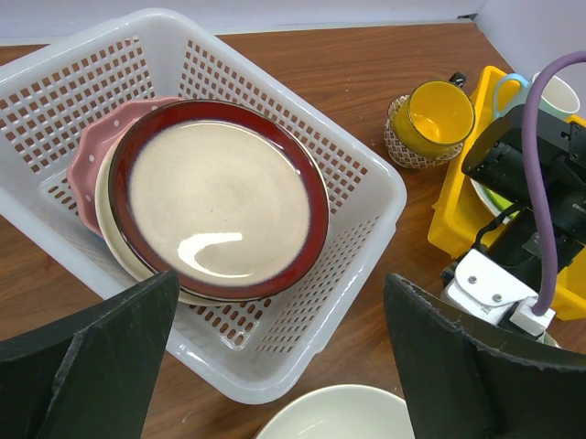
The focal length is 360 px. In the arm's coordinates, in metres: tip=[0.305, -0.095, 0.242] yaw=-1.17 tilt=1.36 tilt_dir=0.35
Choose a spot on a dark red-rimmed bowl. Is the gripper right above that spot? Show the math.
Dark red-rimmed bowl: at (181, 112)
Where the gripper would land: (233, 357)
Offset right in the image ≈ -0.074 m
Offset up in the image ≈ 0.205 m
Image right, in the arm's axes = (cos(yaw), sin(yaw)) = (cos(-1.17), sin(-1.17)) = (0.390, -0.921)
Image up, in the arm's axes = (-sin(yaw), cos(yaw)) = (0.921, 0.390)
Move = offset right × image right + offset up × image up = -0.074 × (0.390, -0.921) + 0.205 × (0.921, 0.390) = (0.160, 0.148) m
New position = tip + move = (0.305, -0.095) + (0.160, 0.148) = (0.465, 0.053) m
Distance to move = √(0.160² + 0.148²) = 0.218 m
Lined up (within 0.02 m)? 0.218 ≥ 0.02, so no
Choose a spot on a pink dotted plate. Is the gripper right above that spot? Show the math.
Pink dotted plate: at (101, 136)
Where the gripper would land: (233, 357)
Offset right in the image ≈ -0.152 m
Offset up in the image ≈ 0.199 m
Image right, in the arm's axes = (cos(yaw), sin(yaw)) = (cos(-1.17), sin(-1.17)) = (0.390, -0.921)
Image up, in the arm's axes = (-sin(yaw), cos(yaw)) = (0.921, 0.390)
Move = offset right × image right + offset up × image up = -0.152 × (0.390, -0.921) + 0.199 × (0.921, 0.390) = (0.124, 0.218) m
New position = tip + move = (0.305, -0.095) + (0.124, 0.218) = (0.429, 0.123) m
Distance to move = √(0.124² + 0.218²) = 0.251 m
Lined up (within 0.02 m)? 0.251 ≥ 0.02, so no
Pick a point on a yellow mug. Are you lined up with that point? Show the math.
Yellow mug: at (434, 121)
Where the gripper would land: (233, 357)
Offset right in the image ≈ 0.243 m
Offset up in the image ≈ 0.307 m
Image right, in the arm's axes = (cos(yaw), sin(yaw)) = (cos(-1.17), sin(-1.17)) = (0.390, -0.921)
Image up, in the arm's axes = (-sin(yaw), cos(yaw)) = (0.921, 0.390)
Move = offset right × image right + offset up × image up = 0.243 × (0.390, -0.921) + 0.307 × (0.921, 0.390) = (0.378, -0.104) m
New position = tip + move = (0.305, -0.095) + (0.378, -0.104) = (0.683, -0.199) m
Distance to move = √(0.378² + (-0.104)²) = 0.392 m
Lined up (within 0.02 m)? 0.392 ≥ 0.02, so no
